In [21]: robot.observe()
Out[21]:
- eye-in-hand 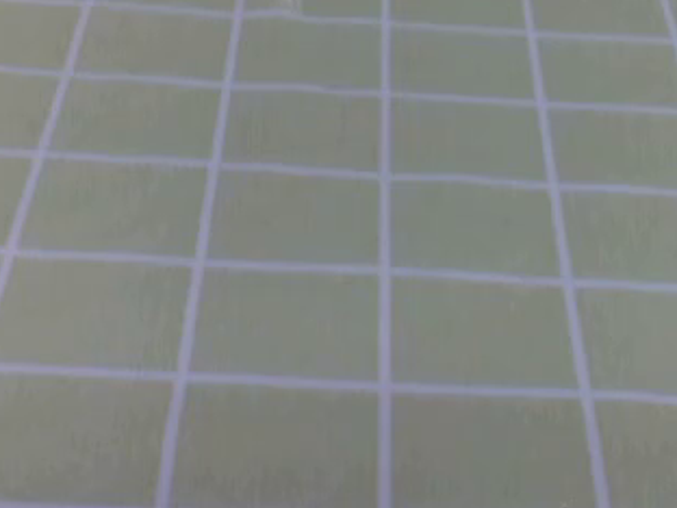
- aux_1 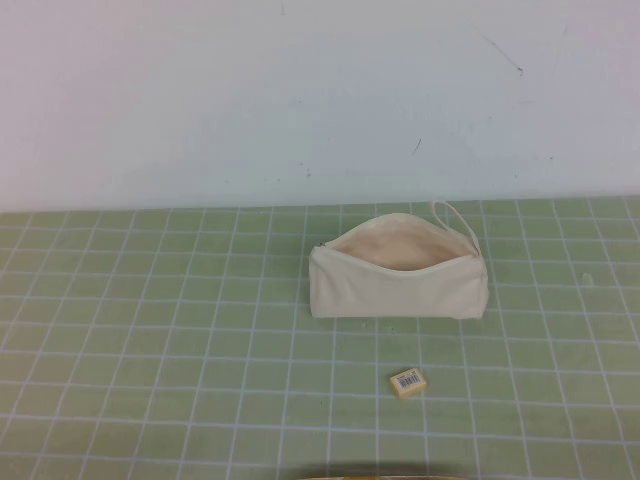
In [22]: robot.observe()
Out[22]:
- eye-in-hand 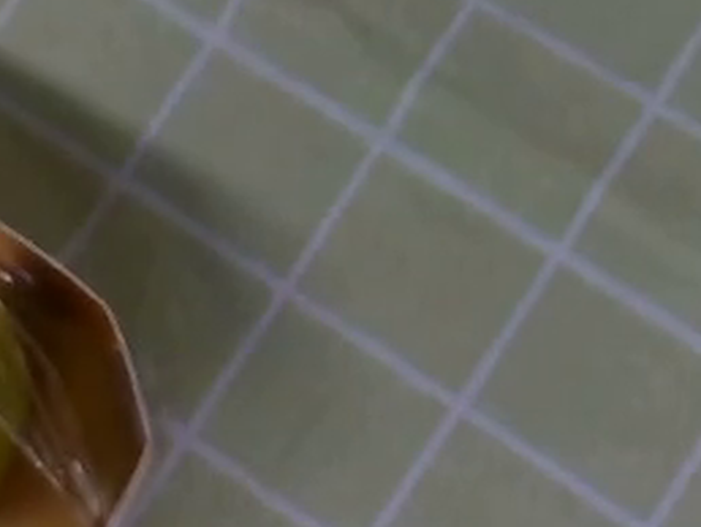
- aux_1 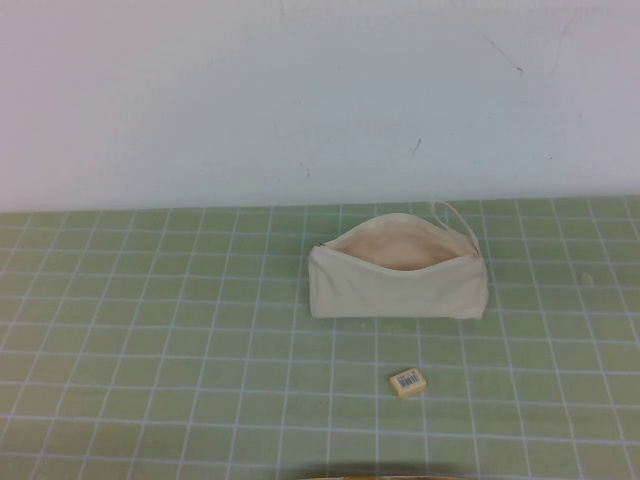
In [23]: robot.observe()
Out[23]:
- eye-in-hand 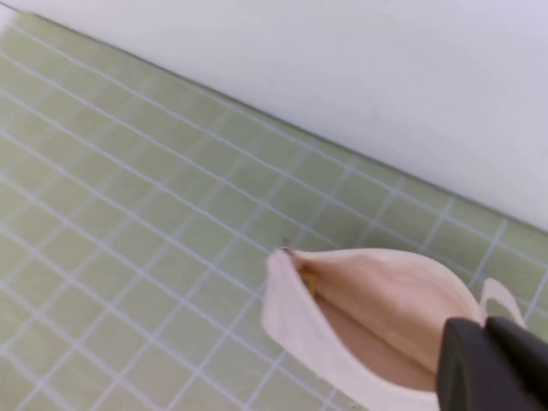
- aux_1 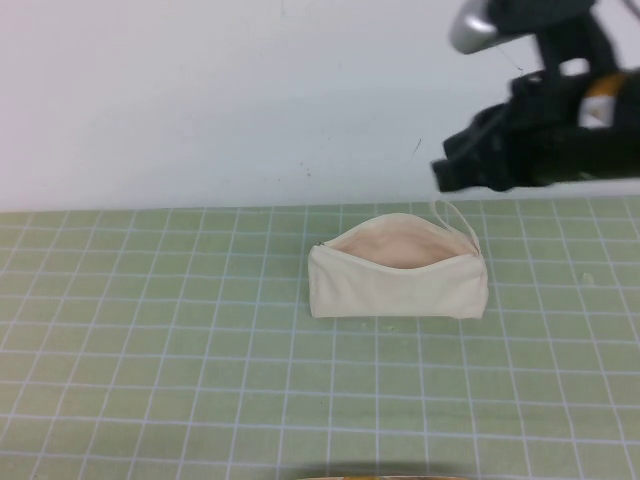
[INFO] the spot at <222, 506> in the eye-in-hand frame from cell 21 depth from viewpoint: 27.4 cm
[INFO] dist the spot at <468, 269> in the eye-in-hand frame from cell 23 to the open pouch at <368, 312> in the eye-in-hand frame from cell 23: 10.5 cm
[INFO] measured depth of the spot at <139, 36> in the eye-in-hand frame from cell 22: 38.2 cm
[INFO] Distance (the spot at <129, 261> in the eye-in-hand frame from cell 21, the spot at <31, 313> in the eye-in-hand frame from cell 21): 2.8 cm
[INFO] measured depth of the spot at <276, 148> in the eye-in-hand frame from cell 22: 37.4 cm
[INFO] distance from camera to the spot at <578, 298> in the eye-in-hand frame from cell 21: 32.6 cm
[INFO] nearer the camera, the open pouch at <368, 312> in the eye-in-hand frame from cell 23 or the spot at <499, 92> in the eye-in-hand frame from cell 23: the spot at <499, 92> in the eye-in-hand frame from cell 23
